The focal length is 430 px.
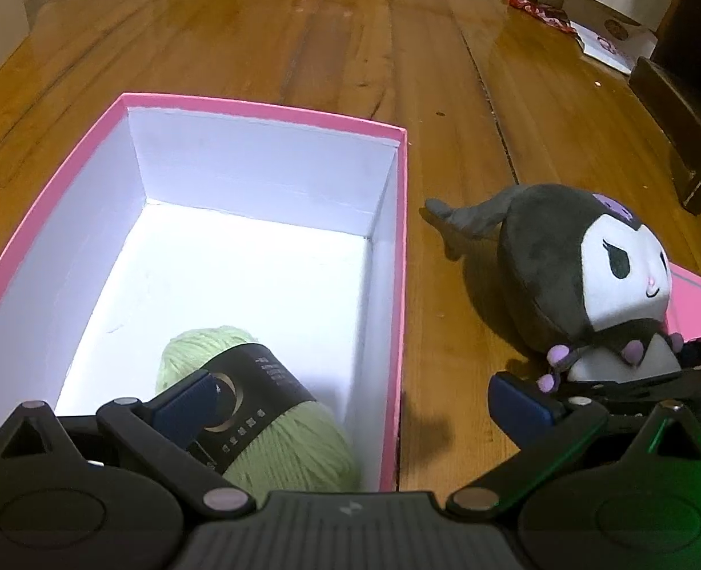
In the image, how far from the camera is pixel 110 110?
0.242 meters

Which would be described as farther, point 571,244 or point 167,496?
point 571,244

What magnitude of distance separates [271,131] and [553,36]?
88.8cm

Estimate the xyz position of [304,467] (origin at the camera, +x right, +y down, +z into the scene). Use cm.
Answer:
(-2.0, 7.8, 17.3)

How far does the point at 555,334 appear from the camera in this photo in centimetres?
24.1

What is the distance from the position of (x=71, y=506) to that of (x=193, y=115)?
271 mm

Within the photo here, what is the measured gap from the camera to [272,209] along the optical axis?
32.7 centimetres

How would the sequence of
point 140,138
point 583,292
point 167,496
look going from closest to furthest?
point 167,496 → point 583,292 → point 140,138

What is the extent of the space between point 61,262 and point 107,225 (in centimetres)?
5.9

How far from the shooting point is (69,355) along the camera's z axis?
242 millimetres

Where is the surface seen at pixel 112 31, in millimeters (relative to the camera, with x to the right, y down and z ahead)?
(-382, -406, 523)

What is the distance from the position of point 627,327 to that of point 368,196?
0.199 metres

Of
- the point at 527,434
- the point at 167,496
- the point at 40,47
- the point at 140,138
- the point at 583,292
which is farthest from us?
the point at 40,47

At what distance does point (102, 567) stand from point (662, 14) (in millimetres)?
1346

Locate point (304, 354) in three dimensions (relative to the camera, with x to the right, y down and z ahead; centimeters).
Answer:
(-3.0, 4.5, 27.6)

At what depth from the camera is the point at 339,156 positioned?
285 millimetres

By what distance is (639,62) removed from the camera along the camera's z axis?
2.266 feet

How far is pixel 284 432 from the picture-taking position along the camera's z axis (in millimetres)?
178

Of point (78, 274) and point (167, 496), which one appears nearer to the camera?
point (167, 496)

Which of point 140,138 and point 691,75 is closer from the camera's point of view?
point 140,138

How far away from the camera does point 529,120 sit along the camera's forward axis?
511 mm

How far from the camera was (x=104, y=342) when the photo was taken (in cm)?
25.7

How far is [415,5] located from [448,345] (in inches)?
28.96
